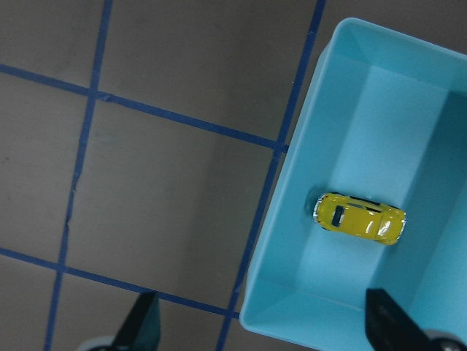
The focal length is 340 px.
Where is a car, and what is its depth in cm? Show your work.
Pixel: (363, 219)
Opposite edges: (314, 206), (403, 229)
Apparent size = sqrt((403 - 314)**2 + (229 - 206)**2) = 92 px
Actual size ~ 10.8 cm
Distance = focal length * actual size / apparent size = 340 * 10.8 / 92 = 39.9 cm
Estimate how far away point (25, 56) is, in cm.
41.4
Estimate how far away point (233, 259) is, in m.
0.454
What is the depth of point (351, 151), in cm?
41.9
